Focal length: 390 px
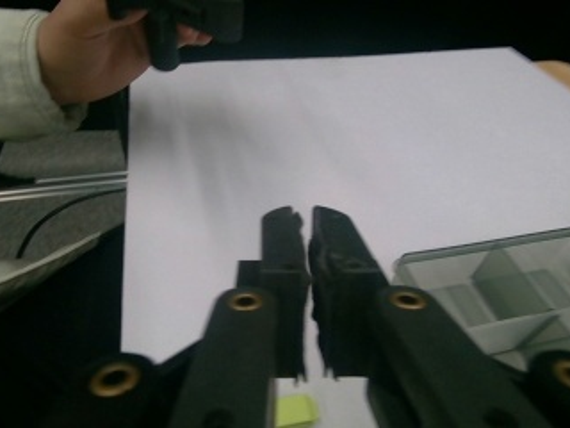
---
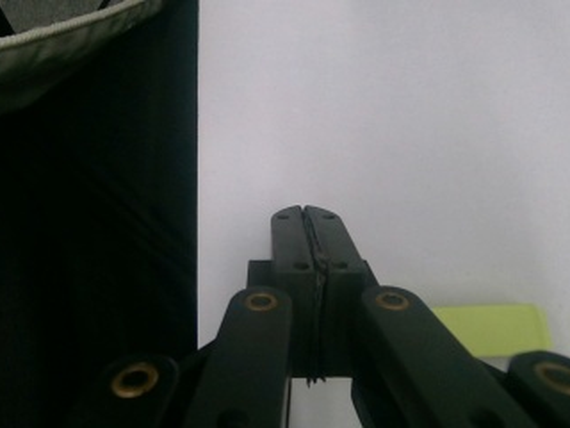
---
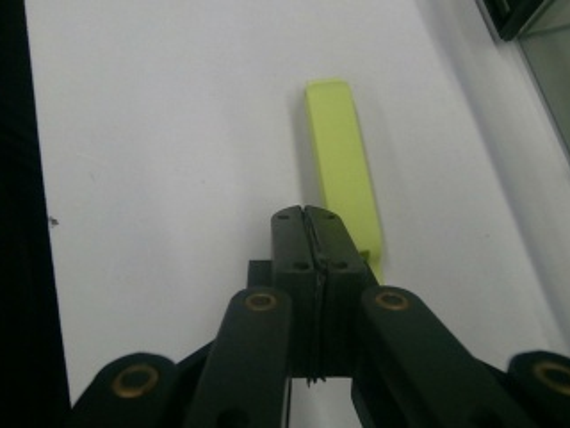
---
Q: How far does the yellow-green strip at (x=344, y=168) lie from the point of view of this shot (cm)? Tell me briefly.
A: 11.1cm from the camera.
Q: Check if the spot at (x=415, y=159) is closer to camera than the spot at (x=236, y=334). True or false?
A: false
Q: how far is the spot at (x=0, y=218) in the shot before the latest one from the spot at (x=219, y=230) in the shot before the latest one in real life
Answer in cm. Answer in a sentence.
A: I get 11.0cm.
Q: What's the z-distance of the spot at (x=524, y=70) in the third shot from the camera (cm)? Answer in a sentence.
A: Its depth is about 12.6cm.
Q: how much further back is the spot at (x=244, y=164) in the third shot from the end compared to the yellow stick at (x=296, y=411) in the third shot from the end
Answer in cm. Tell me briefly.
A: Estimated 14.1cm.
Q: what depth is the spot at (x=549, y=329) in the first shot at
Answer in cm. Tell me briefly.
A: Roughly 20.6cm.
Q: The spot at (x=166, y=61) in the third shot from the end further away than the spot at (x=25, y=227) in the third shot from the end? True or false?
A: false
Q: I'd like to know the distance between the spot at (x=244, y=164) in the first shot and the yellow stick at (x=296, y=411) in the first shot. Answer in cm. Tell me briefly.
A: Straight line: 20.1cm.
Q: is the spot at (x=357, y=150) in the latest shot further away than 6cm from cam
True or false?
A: true
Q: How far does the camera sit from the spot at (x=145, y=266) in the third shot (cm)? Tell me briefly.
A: 11.4cm, roughly.
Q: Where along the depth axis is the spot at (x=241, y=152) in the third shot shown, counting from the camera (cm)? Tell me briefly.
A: 12.2cm from the camera.
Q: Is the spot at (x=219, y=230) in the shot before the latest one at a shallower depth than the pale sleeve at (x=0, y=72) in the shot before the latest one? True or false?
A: true
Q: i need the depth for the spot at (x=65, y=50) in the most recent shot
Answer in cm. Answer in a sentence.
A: It's about 13.1cm away.
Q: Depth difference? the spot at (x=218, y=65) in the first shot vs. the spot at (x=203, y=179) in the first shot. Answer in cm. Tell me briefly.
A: by 13.6cm
